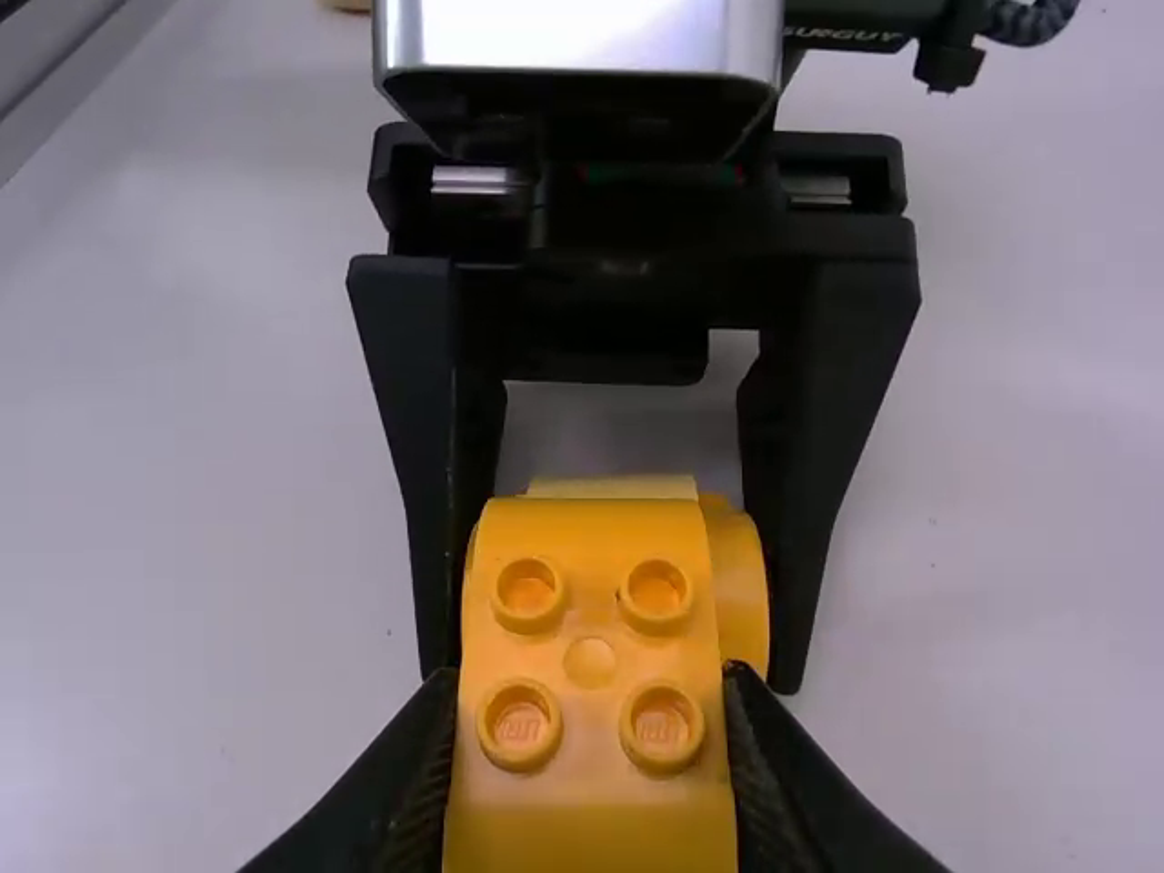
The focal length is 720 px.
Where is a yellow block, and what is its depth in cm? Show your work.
Location: (595, 635)
Edges: (463, 669), (720, 689)
Size in pixels = √((720 - 463)² + (689 - 669)²) = 258 px
Physical size ≈ 3.2 cm
Distance = focal length × physical size / size in pixels = 720 × 3.2 / 258 = 8.9 cm
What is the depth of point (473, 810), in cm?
8.1
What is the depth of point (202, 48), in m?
0.362
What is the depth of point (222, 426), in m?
0.201
